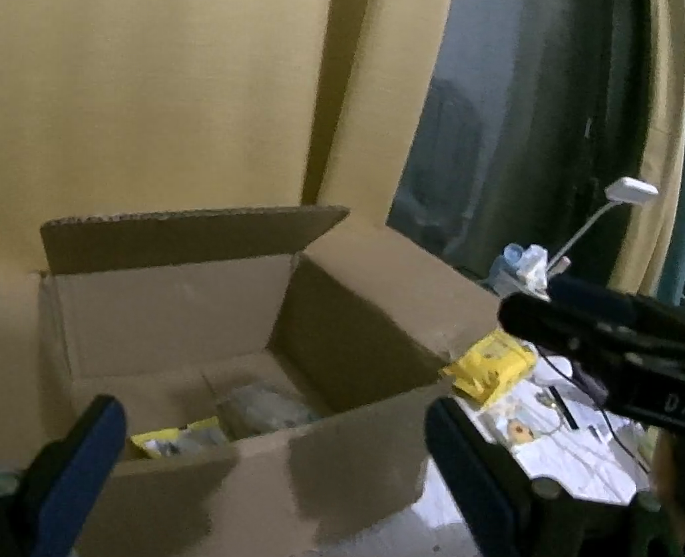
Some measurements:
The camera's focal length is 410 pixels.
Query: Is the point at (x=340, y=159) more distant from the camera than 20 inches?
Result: nope
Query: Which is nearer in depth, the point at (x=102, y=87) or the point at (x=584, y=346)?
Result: the point at (x=584, y=346)
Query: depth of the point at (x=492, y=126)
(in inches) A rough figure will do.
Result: approximately 29 inches
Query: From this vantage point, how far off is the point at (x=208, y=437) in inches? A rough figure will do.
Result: approximately 12 inches
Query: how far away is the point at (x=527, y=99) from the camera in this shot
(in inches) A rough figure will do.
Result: approximately 29 inches
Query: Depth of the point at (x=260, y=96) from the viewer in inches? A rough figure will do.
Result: approximately 13 inches
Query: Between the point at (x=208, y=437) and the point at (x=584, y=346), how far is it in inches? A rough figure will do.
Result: approximately 11 inches
